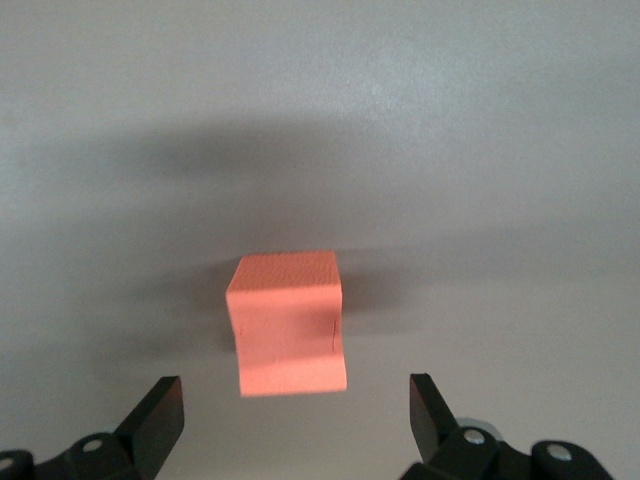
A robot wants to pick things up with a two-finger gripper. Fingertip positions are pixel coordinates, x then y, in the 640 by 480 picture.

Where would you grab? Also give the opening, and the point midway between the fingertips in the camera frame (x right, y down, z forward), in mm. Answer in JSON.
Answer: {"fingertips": [[225, 320], [356, 312]], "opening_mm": 81, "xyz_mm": [-20, 46, 238]}

